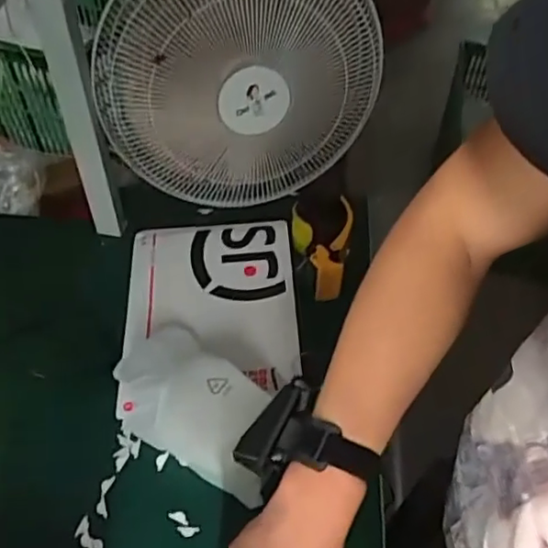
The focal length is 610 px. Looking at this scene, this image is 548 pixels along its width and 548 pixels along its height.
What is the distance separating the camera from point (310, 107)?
879 millimetres

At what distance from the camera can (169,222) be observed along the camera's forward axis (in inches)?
40.20

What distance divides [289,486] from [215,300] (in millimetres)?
491

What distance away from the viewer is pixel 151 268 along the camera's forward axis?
0.94 meters

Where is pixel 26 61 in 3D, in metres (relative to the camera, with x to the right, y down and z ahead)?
(-0.483, -0.413, 1.239)

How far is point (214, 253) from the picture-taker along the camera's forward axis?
953mm

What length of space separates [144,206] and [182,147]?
20.6 cm

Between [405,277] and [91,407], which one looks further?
[91,407]

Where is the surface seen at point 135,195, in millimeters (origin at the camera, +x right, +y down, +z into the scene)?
(-229, -129, 1030)

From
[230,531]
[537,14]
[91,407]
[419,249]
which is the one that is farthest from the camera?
[91,407]

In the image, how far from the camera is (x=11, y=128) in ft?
4.45

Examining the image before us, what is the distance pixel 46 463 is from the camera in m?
0.74

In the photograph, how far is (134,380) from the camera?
2.448 feet

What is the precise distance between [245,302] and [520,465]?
58.9 cm

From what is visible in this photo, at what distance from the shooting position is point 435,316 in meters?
0.45

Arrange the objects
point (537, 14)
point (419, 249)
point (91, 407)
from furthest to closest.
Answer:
1. point (91, 407)
2. point (419, 249)
3. point (537, 14)

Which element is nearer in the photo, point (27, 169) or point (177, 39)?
point (177, 39)

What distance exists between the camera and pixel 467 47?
2.07m

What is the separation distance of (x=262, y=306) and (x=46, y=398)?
315 millimetres

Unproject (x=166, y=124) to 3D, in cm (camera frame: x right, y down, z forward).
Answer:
(-14.2, -19.8, 82.9)

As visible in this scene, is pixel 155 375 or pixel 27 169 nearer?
pixel 155 375

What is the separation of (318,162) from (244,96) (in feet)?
0.60

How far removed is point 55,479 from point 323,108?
609 mm
